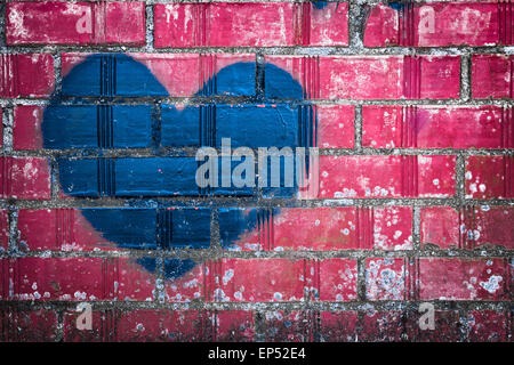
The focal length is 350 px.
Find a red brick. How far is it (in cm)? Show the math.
Position in the image: (375, 76)
Edge pixels: (265, 58), (459, 79)
Span in pixels = sqrt((459 - 265)^2 + (79 - 58)^2) = 195 px
True span: about 25.7 cm
Distance = focal length * true span / span in pixels = 350 * 25.7 / 195 = 46.1 cm
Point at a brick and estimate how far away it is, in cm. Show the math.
Position in the image: (158, 74)
Edge pixels: (62, 72), (254, 74)
Span in pixels = sqrt((254 - 62)^2 + (74 - 72)^2) = 192 px
True span: about 25.2 cm
Distance = focal length * true span / span in pixels = 350 * 25.2 / 192 = 45.9 cm
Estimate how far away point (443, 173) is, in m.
0.460
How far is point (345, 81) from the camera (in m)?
0.461
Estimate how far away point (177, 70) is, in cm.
46.1
